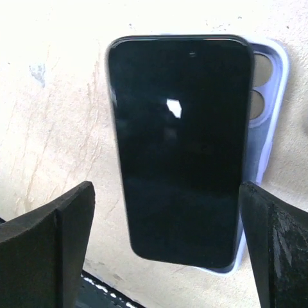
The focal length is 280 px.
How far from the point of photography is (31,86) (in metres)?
0.218

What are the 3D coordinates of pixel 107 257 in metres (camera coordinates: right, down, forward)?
(-0.042, 0.093, 0.253)

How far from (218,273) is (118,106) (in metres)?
0.135

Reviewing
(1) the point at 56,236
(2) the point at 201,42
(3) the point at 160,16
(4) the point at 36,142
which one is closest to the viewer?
(1) the point at 56,236

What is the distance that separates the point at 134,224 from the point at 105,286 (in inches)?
4.88

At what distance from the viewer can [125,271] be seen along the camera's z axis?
250 millimetres

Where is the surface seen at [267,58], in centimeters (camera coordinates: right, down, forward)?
(5.6, -4.7, 13.6)

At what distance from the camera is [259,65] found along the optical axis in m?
0.138

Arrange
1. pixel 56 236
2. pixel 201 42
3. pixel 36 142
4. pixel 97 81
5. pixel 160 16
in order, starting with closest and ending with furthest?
1. pixel 56 236
2. pixel 201 42
3. pixel 160 16
4. pixel 97 81
5. pixel 36 142

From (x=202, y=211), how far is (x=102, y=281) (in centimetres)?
16.1

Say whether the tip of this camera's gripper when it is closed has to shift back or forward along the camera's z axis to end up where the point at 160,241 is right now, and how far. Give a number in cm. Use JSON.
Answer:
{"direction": "forward", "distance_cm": 3.6}

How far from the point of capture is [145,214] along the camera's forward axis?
178 mm

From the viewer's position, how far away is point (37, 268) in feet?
0.284

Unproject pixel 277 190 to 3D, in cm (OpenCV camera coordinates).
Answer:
(7.2, 2.1, 15.8)

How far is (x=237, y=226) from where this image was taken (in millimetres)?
165

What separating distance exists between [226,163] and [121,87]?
69 mm

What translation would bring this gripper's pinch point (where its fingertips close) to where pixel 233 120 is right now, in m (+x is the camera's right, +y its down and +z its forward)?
(0.032, -0.034, -0.013)

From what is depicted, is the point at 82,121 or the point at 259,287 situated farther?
the point at 82,121

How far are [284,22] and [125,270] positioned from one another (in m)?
0.223

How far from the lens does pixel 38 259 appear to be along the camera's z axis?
87 mm

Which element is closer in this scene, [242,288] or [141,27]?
[141,27]

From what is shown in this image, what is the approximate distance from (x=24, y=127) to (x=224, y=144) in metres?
0.175

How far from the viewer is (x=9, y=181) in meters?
0.280

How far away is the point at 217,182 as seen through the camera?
0.506ft

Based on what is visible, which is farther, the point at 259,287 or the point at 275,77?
the point at 275,77

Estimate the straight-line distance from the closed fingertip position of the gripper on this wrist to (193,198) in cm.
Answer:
2.2

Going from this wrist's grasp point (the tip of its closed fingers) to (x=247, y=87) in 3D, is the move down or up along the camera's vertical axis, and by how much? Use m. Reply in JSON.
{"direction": "up", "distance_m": 0.048}
